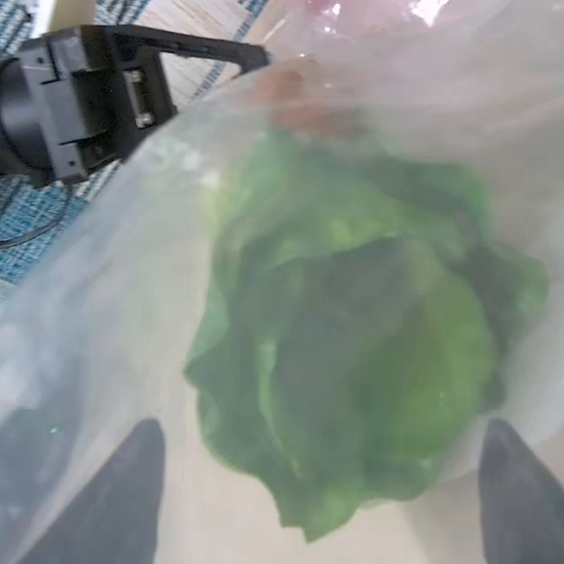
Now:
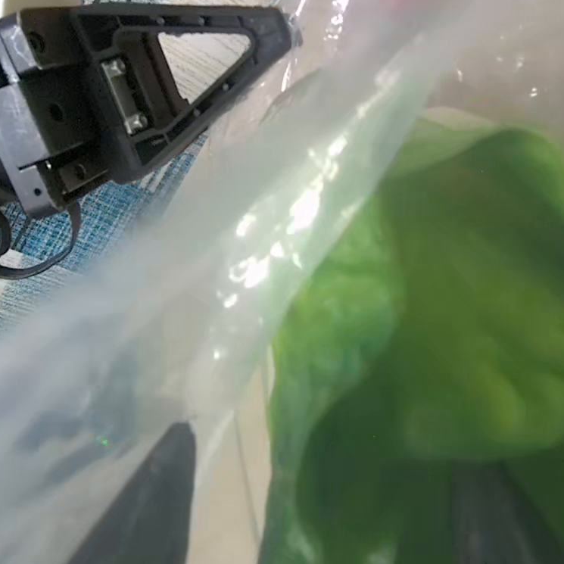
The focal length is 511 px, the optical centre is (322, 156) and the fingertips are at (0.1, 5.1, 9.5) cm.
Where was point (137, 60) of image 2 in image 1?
[150, 72]
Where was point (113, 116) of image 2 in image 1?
[127, 113]
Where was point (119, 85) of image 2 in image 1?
[135, 89]
